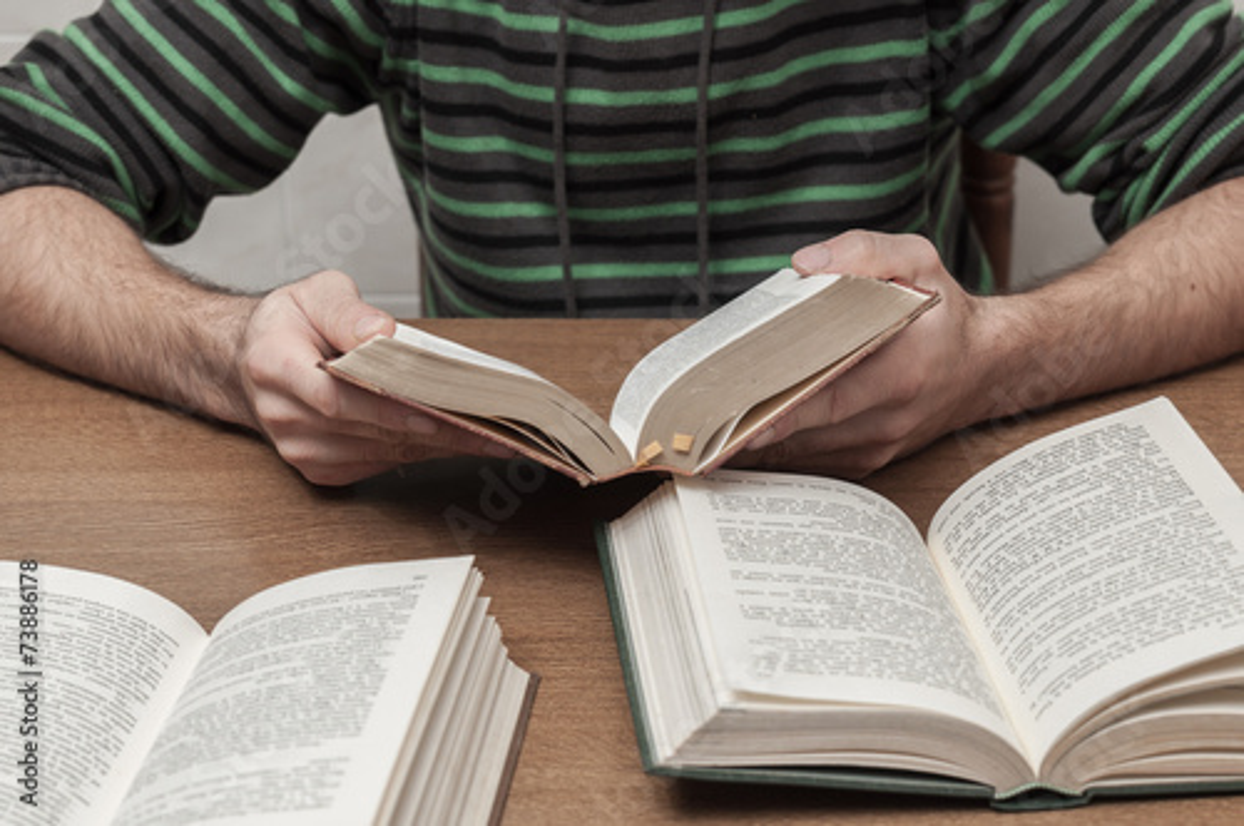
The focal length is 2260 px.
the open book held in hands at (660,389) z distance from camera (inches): 38
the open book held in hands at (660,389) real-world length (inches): 10
